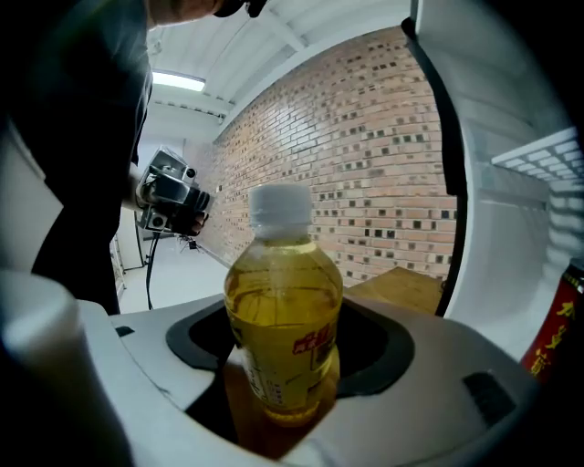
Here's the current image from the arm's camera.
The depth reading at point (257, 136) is 1.5 metres.
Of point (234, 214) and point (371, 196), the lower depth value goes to point (371, 196).
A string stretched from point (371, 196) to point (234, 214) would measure 1.8 metres.
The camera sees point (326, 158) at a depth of 0.9 metres.
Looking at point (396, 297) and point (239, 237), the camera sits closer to point (396, 297).
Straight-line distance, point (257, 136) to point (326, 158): 1.0 metres.
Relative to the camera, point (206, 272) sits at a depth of 2.4 metres.
